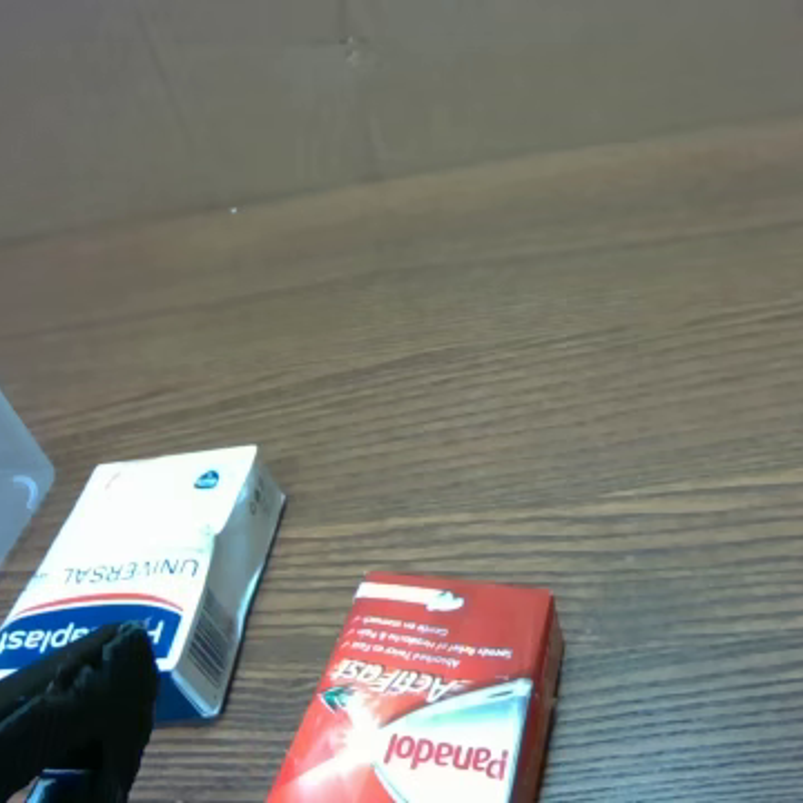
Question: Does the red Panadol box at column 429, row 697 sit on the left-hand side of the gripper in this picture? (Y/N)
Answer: Y.

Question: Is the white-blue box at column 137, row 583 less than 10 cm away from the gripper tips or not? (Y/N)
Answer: N.

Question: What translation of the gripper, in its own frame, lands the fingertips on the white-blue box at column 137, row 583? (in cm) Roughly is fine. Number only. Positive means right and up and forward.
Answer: (-13, -10, 14)

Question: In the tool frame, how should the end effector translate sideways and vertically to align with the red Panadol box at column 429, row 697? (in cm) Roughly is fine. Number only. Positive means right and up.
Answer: (-2, -10)

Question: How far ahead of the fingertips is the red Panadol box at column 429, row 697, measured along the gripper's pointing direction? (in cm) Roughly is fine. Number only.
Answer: 8

